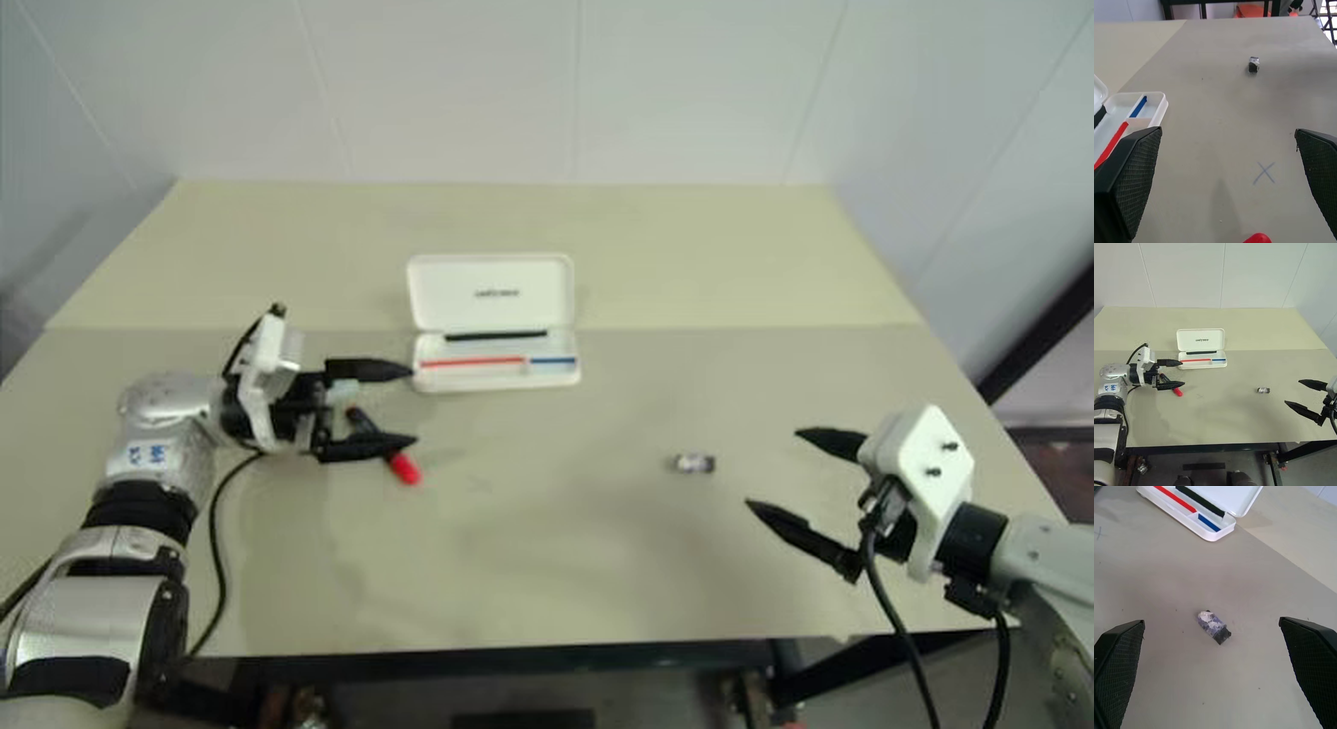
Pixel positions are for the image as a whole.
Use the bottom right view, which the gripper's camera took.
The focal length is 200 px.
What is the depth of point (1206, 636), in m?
0.228
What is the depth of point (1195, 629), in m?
0.230
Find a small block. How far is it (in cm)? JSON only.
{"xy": [1213, 626], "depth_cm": 22.4}
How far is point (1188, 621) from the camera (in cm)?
23.5
